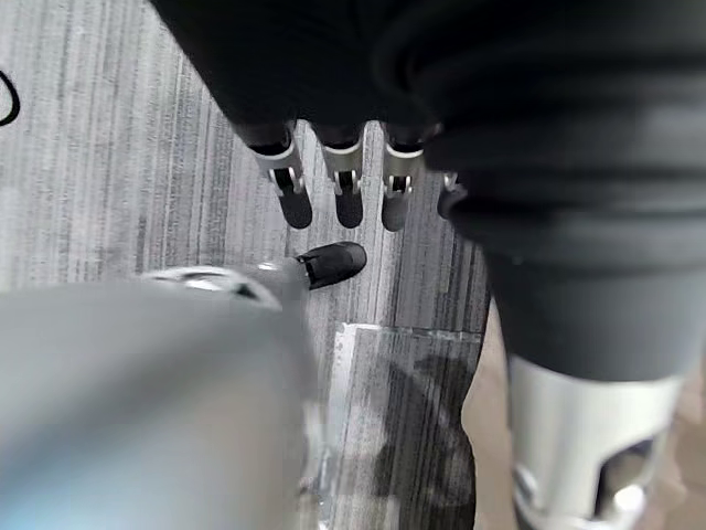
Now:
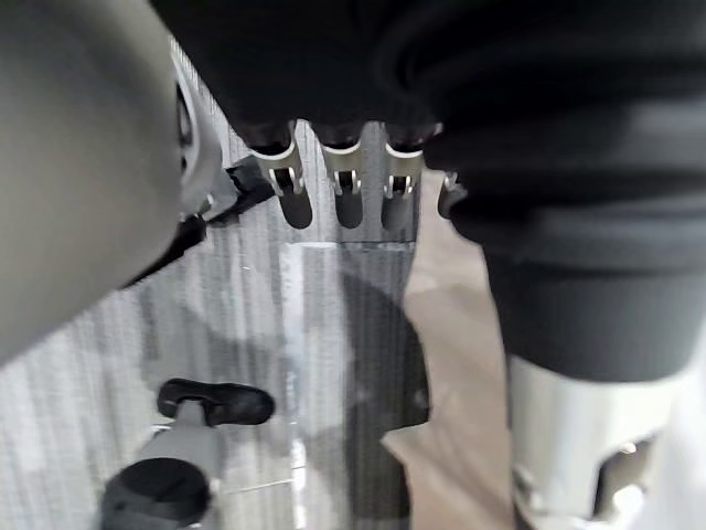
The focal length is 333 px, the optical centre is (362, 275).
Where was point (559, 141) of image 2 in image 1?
on the gripper
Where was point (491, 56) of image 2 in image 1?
on the gripper
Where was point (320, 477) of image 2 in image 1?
out of view
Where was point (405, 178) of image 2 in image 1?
on the gripper
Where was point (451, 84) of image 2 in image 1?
on the gripper
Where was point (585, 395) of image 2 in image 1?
on the gripper
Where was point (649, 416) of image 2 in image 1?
on the gripper
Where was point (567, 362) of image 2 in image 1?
on the gripper
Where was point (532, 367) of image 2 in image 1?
on the gripper
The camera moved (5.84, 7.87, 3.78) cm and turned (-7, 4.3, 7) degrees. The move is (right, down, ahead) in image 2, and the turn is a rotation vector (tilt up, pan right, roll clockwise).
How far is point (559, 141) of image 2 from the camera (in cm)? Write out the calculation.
Same point in image 1: it moves with the camera, so can't triangulate
Estimated depth ≈ 4.7 cm
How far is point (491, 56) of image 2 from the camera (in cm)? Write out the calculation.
Same point in image 1: it moves with the camera, so can't triangulate
Estimated depth ≈ 4.8 cm
